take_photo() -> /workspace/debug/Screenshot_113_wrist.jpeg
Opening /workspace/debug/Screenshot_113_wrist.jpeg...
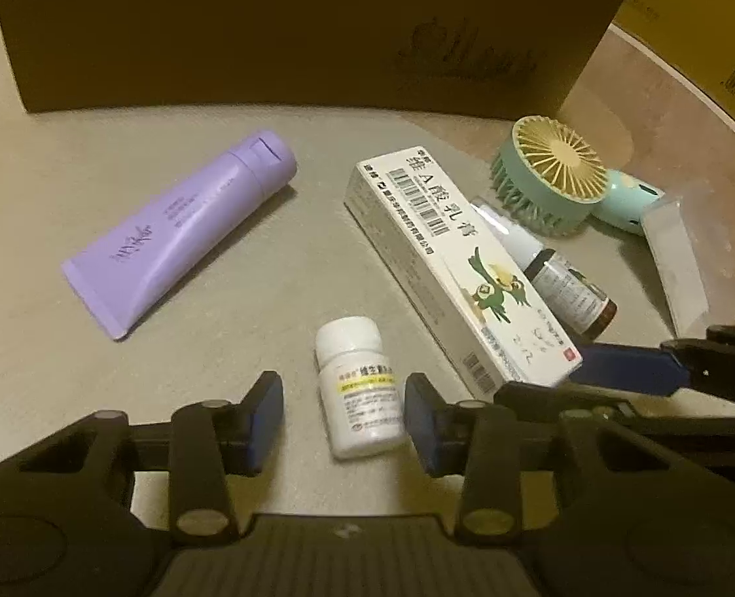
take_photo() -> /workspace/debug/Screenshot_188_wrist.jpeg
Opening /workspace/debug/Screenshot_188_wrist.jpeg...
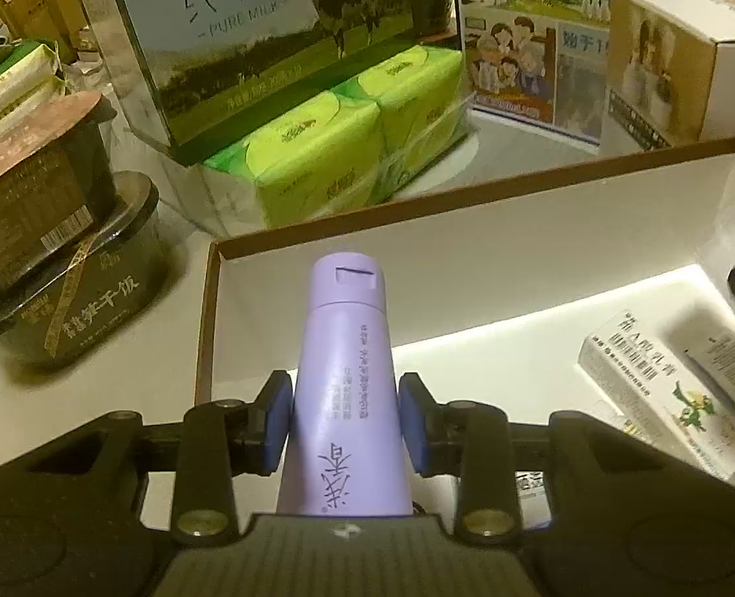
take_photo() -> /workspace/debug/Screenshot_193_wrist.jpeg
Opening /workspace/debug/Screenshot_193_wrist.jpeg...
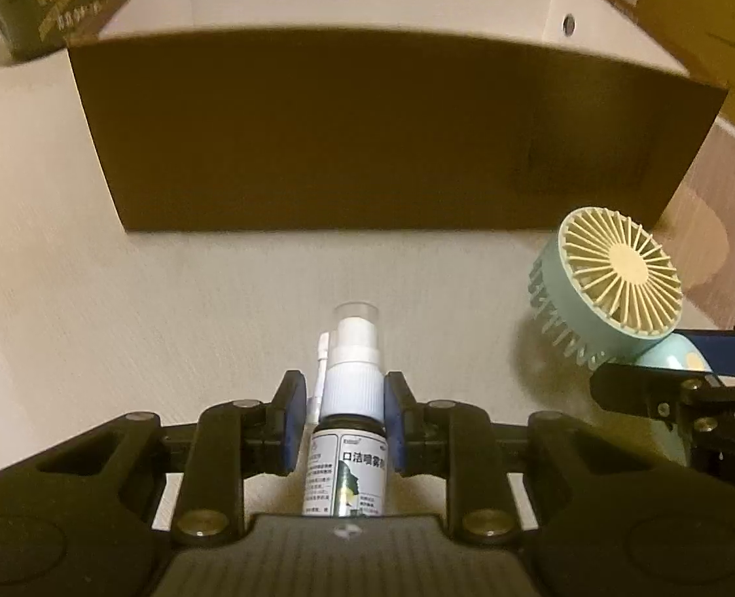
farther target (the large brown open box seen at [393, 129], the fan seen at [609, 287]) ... The large brown open box
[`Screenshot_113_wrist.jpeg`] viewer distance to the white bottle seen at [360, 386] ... 0.166 metres
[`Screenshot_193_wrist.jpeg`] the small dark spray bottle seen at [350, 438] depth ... 0.128 metres
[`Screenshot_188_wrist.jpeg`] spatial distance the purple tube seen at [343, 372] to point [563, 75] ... 0.426 metres
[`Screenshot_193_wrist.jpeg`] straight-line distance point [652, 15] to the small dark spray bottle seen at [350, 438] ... 0.585 metres
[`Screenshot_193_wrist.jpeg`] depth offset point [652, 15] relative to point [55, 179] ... 0.153 metres
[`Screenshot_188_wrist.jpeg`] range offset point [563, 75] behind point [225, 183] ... 0.080 metres
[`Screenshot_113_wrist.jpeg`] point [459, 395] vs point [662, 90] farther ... Point [662, 90]
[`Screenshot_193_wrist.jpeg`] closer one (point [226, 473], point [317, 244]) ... Point [226, 473]
